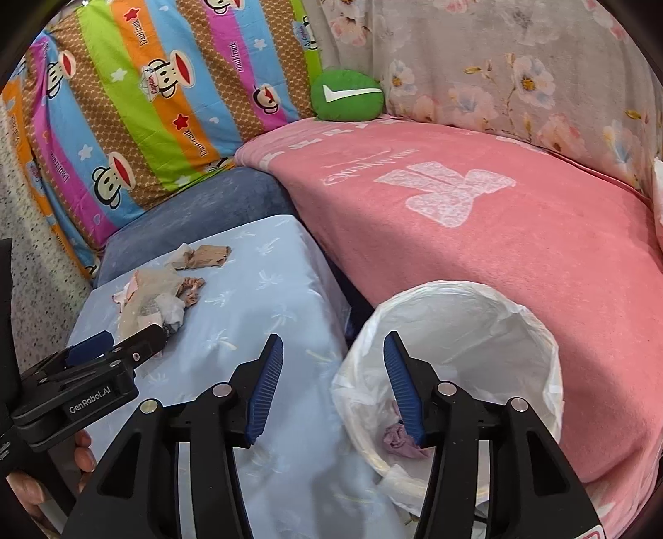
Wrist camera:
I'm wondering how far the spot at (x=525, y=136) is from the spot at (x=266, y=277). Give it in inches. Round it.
Just about 36 inches.
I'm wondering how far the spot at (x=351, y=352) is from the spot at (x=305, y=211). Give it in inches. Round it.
Just about 20 inches.
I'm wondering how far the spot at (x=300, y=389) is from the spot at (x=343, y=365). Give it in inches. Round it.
Just about 2 inches.
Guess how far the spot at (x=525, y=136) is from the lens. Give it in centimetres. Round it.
It's roughly 58 centimetres from the lens.
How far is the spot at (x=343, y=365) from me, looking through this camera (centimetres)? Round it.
About 25 centimetres.
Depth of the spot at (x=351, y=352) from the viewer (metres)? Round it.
The depth is 0.26 metres.
